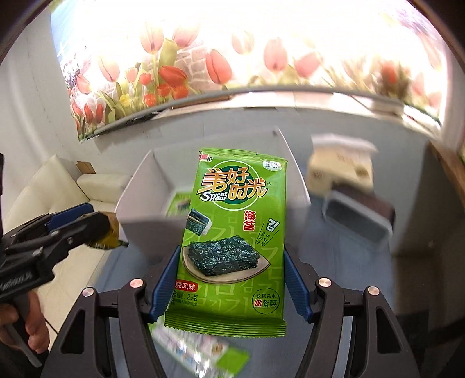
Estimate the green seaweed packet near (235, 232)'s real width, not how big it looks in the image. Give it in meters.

0.065 meters, roughly.

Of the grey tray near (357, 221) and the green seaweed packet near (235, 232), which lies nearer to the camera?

The closer one is the green seaweed packet.

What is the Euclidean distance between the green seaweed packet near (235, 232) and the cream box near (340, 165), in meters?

Roughly 0.273 meters.

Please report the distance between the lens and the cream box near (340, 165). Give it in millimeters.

Estimated at 279 millimeters.

